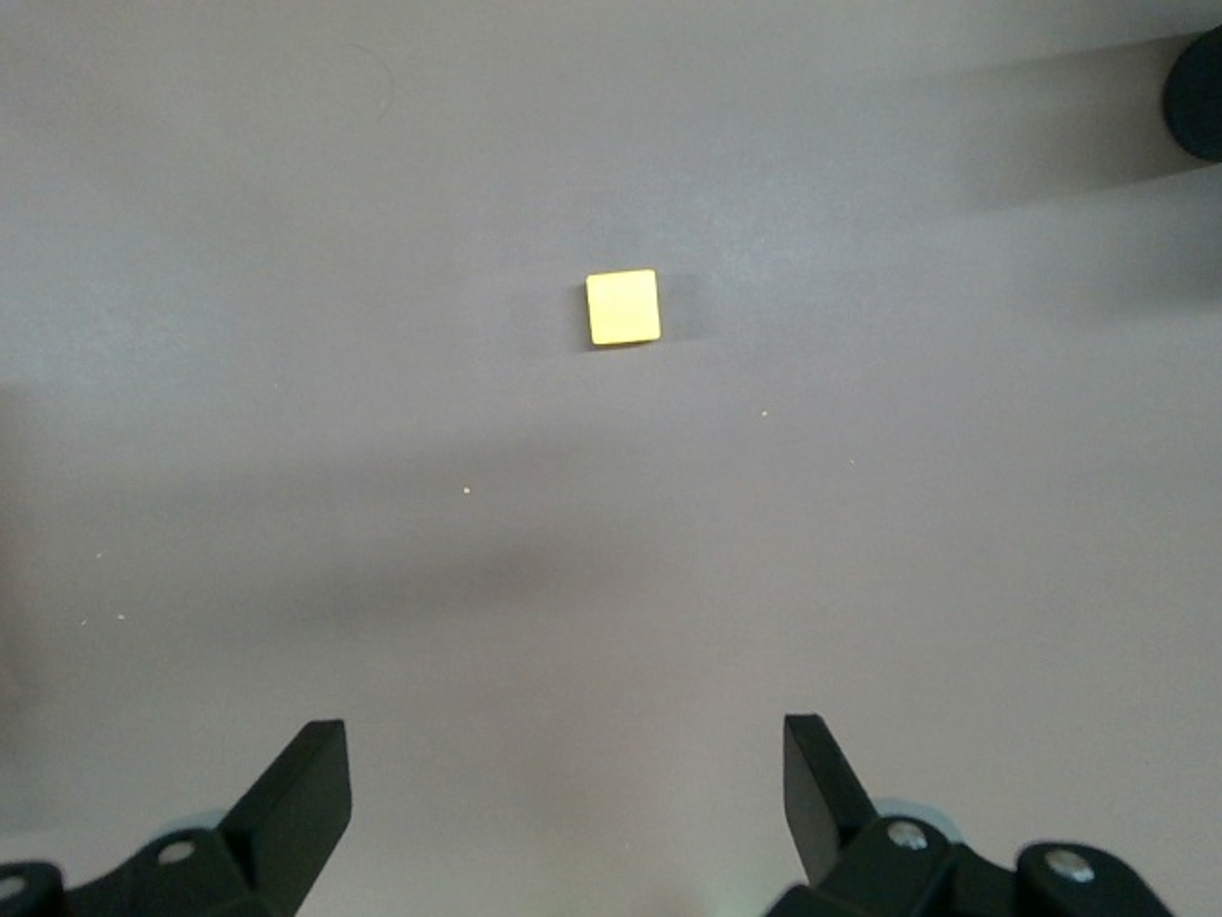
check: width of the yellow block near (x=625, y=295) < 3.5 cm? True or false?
false
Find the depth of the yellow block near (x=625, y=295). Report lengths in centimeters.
Around 52.2 cm.
